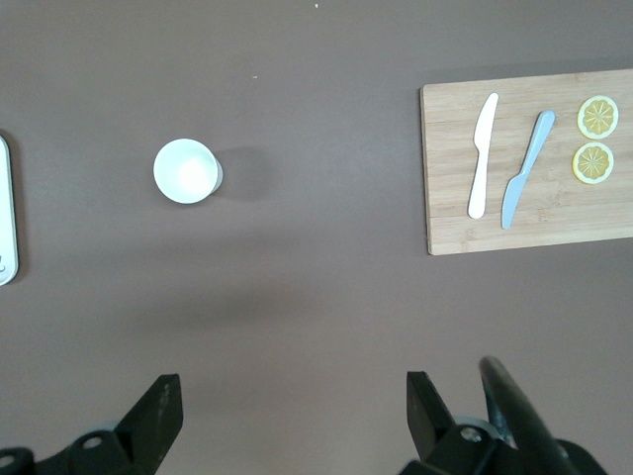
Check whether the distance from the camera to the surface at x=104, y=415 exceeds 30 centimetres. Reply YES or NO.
YES

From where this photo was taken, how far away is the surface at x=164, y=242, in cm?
Estimated at 54.9 centimetres.

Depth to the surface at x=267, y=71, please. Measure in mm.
525 millimetres or so.

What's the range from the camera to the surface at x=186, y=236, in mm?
549 millimetres from the camera.

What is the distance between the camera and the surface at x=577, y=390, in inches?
Estimated at 23.6 inches.

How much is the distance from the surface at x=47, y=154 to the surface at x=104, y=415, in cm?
It's about 39.1 centimetres.

